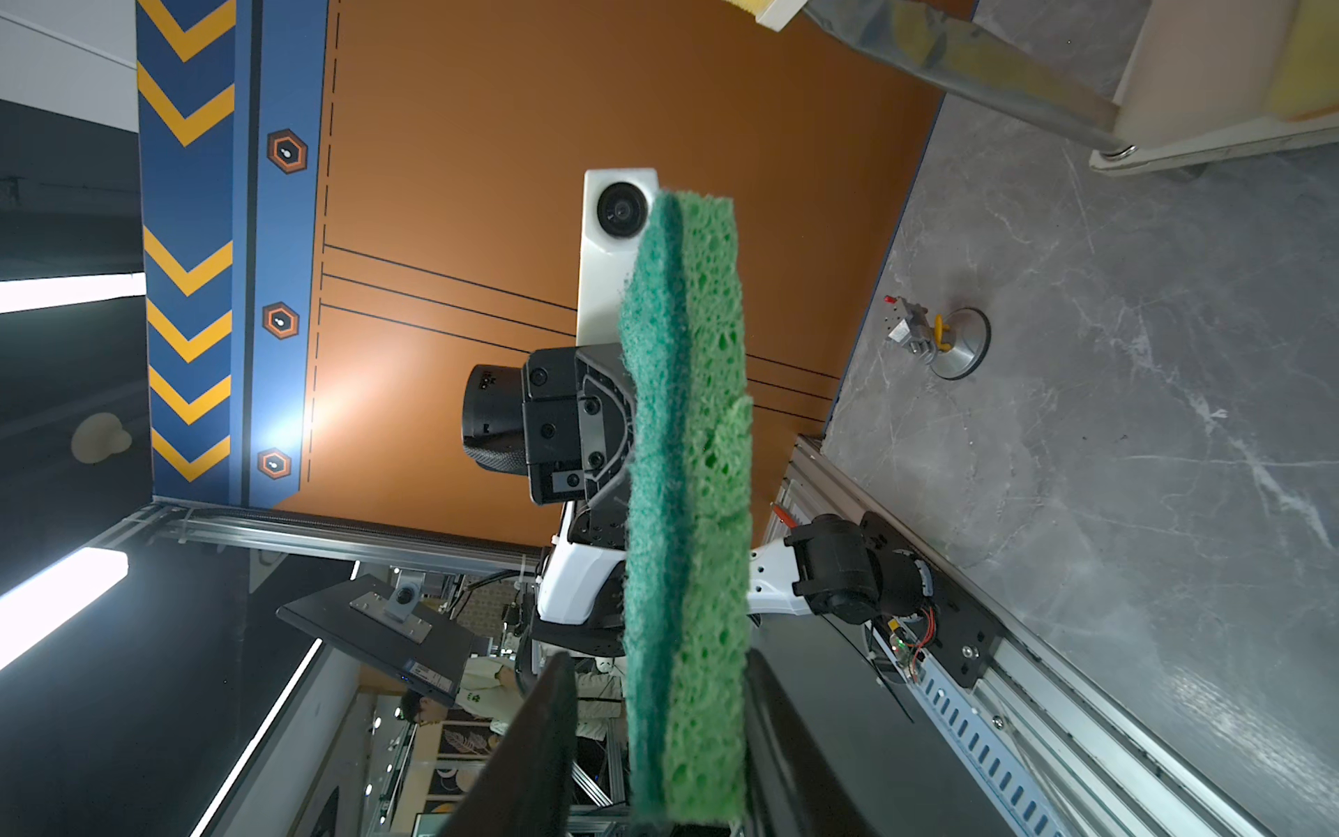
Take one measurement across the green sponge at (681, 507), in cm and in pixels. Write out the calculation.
Physical size ≈ 2.3 cm
Edges: (629, 508), (749, 506)
Size in the image = √((749 - 629)² + (508 - 506)²) = 120 px
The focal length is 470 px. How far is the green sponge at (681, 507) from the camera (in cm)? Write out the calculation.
Depth = focal length × physical size / size in the image = 470 × 2.3 / 120 = 9.0 cm
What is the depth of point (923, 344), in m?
0.490
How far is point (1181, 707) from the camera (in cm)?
30.2
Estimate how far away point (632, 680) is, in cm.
8.2
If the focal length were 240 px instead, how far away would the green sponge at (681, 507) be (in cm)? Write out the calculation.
Depth = focal length × physical size / size in the image = 240 × 2.3 / 120 = 4.6 cm
